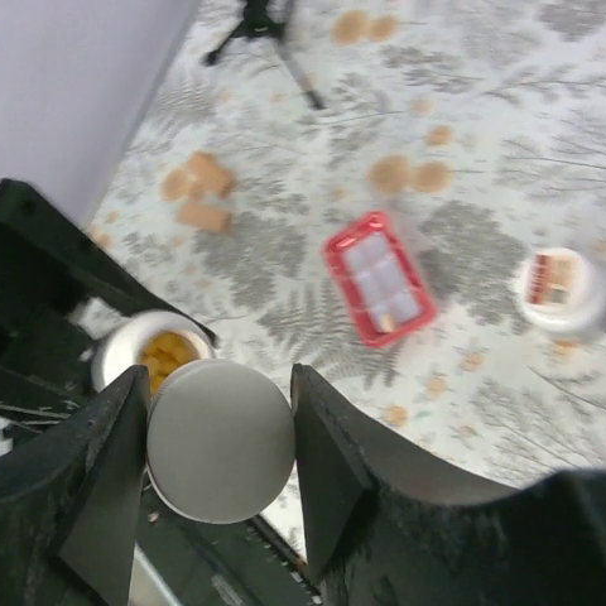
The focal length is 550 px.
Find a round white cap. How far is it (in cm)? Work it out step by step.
Location: (220, 422)
Edges: (220, 360), (220, 523)
Apparent span = 523 − 360 = 163 px
True span ≈ 4.1 cm
Distance = focal length × true span ÷ apparent span = 550 × 4.1 ÷ 163 = 13.8 cm
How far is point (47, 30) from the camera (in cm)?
69.8
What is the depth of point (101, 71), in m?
0.769
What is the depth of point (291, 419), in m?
0.142
